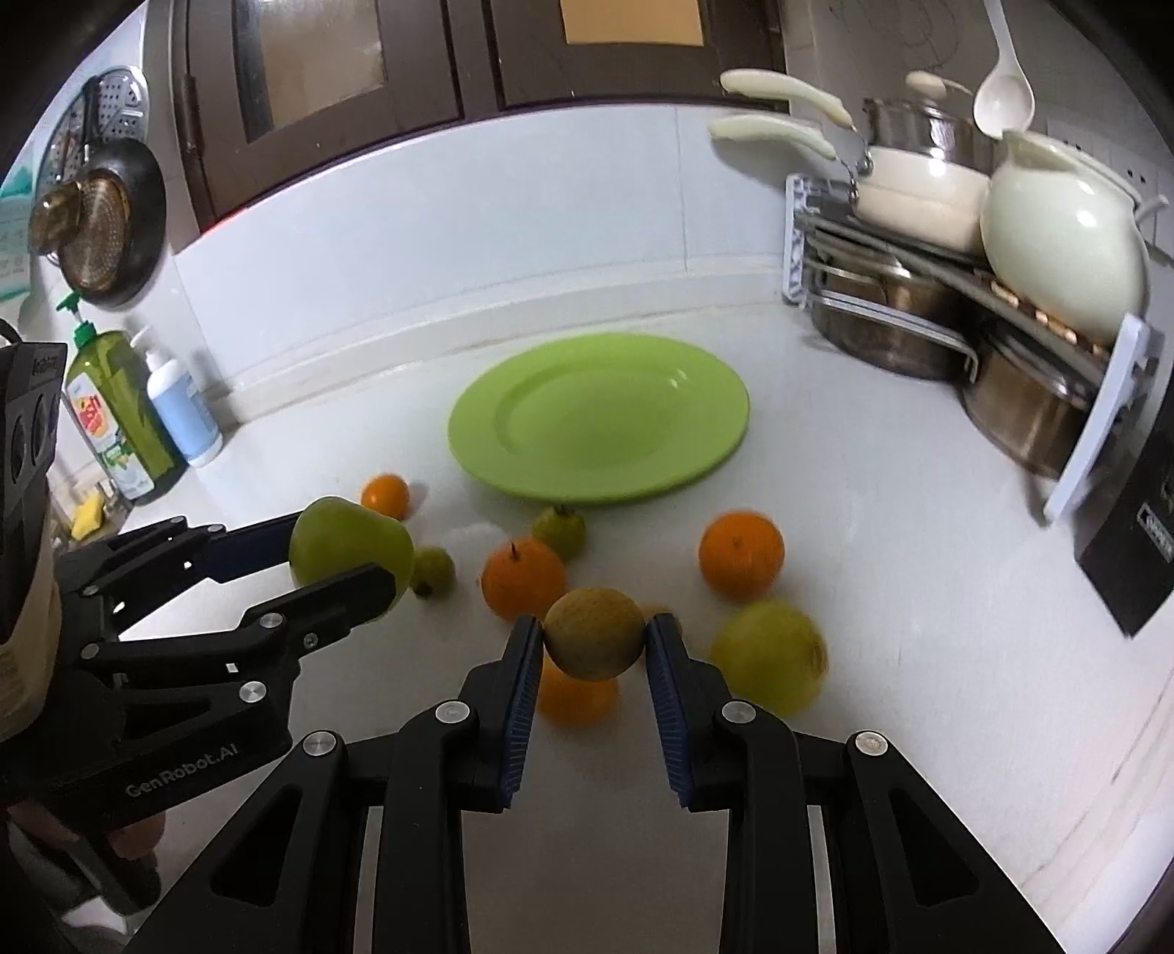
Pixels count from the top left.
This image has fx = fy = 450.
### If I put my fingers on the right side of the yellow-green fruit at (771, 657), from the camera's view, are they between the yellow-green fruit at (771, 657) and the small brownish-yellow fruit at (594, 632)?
no

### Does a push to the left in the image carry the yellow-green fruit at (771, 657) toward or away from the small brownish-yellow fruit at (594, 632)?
toward

